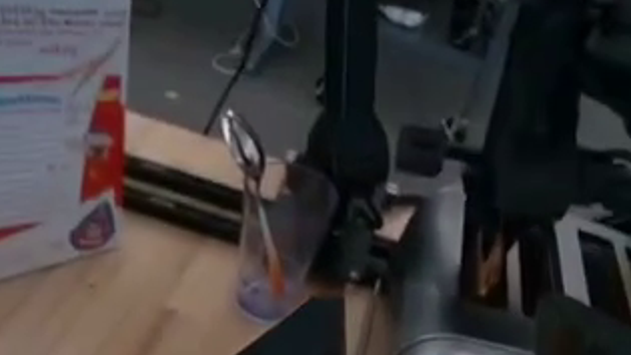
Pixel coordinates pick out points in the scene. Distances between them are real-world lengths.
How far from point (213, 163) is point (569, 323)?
2.591ft

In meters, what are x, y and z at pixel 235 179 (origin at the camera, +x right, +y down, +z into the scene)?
(-0.098, 0.004, 0.837)

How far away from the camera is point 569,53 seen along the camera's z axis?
405 millimetres

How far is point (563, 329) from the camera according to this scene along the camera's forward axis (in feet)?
0.29

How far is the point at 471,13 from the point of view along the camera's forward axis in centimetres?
345.5

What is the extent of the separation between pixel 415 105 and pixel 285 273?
248.3 centimetres

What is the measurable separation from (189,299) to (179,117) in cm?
204.1

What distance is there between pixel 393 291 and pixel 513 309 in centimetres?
12.1

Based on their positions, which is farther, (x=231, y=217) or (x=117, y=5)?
(x=231, y=217)

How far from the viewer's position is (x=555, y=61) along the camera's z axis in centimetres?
41.1

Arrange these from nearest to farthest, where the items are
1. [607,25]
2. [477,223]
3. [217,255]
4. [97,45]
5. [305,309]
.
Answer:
[305,309] → [607,25] → [477,223] → [97,45] → [217,255]

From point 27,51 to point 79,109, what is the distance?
71mm

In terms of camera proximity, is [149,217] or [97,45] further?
[149,217]

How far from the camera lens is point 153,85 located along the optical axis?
2.79 metres

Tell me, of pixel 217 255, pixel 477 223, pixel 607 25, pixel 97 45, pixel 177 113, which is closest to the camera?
pixel 607 25

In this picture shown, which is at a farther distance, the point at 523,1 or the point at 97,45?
the point at 97,45

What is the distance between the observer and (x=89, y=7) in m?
0.54

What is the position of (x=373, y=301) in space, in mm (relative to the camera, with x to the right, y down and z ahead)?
(63, 133, 687)

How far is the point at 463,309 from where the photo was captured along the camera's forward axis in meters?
0.46

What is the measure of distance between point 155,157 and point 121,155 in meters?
0.20

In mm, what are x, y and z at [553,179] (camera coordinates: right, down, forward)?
(164, 1, 431)

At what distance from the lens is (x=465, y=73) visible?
11.392 feet

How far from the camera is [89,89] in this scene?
585 millimetres
